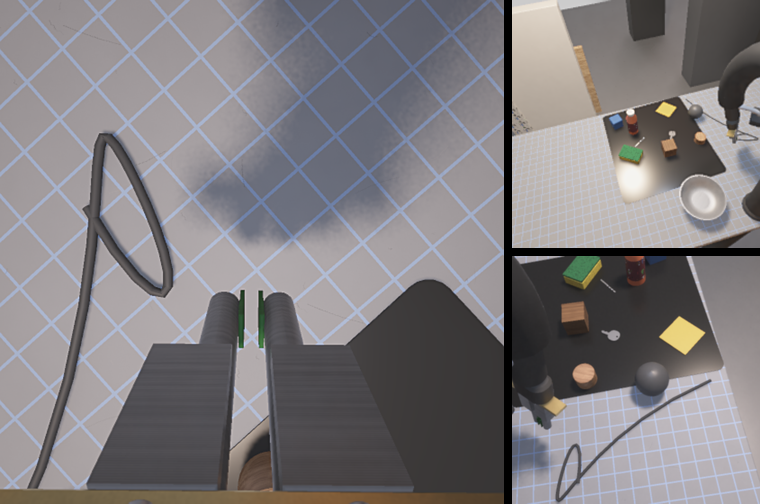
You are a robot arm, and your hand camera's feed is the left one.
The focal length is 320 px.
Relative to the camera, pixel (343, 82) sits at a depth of nineteen centimetres.
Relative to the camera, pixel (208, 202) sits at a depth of nineteen centimetres.
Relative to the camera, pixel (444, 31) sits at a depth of nineteen centimetres.
